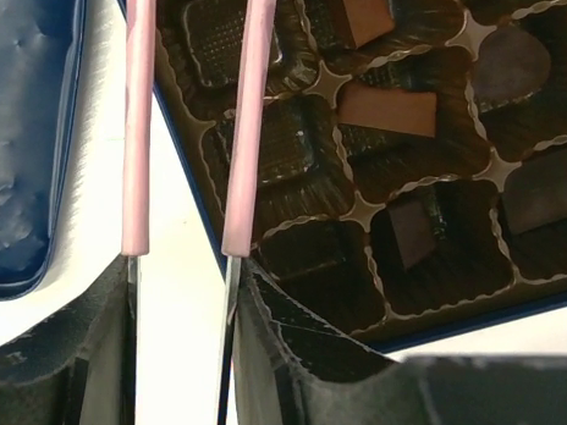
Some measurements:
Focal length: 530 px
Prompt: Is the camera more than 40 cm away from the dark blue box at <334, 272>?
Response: No.

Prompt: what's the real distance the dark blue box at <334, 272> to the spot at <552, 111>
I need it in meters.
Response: 0.097 m.

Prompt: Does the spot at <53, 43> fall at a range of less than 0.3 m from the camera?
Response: Yes.

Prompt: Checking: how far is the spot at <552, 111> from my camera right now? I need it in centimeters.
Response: 19.7 cm.

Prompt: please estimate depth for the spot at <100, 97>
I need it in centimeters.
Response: 20.2 cm.

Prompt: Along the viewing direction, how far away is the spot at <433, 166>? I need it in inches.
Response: 7.4 in.

